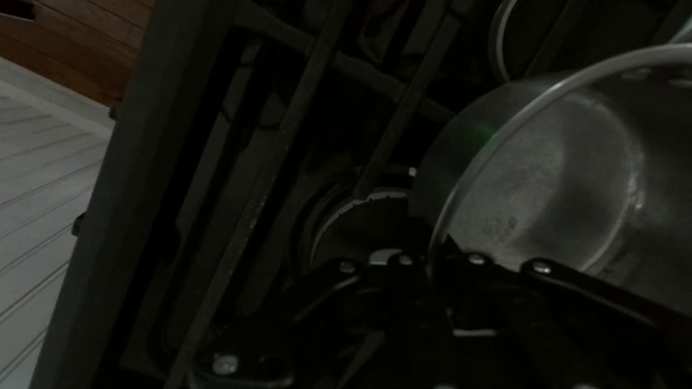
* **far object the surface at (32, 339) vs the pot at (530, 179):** the surface at (32, 339)
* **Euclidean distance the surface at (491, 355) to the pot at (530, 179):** 14.9 centimeters
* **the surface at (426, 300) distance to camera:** 9.9 centimeters
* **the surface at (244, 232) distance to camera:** 21.9 centimeters
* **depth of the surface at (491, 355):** 8.9 centimeters
